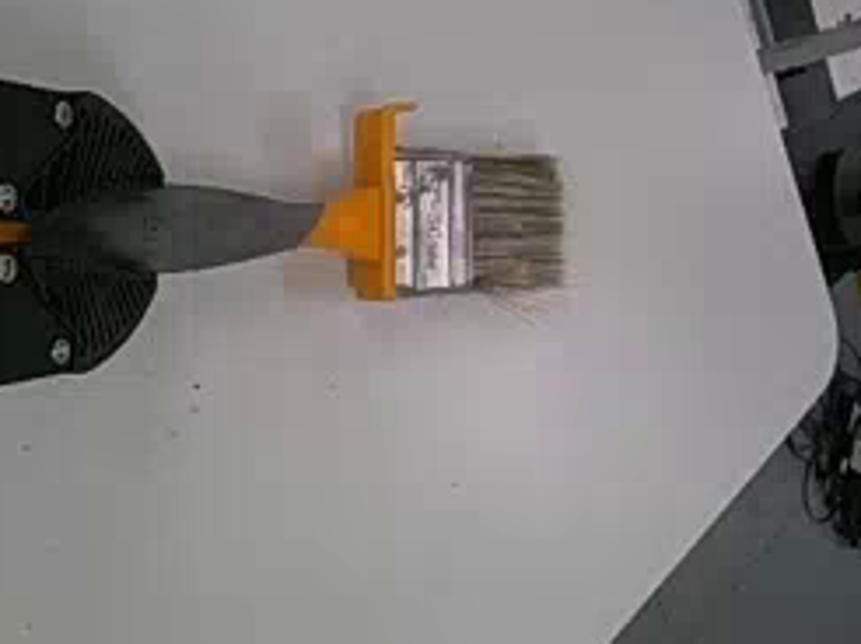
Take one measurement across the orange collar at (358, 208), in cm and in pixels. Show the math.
Actual span ≈ 6.2 cm
Opposite edges: (351, 283), (368, 109)
Span in the image = √((368 − 351)² + (283 − 109)²) = 175 px
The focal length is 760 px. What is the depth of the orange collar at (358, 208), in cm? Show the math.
Distance from the camera = focal length × actual span ÷ span in the image = 760 × 6.2 ÷ 175 = 26.9 cm
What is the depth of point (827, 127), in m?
2.163
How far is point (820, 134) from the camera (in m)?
2.143
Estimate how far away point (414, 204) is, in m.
0.268
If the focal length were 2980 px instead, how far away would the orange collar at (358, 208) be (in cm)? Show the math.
Distance from the camera = focal length × actual span ÷ span in the image = 2980 × 6.2 ÷ 175 = 105.6 cm
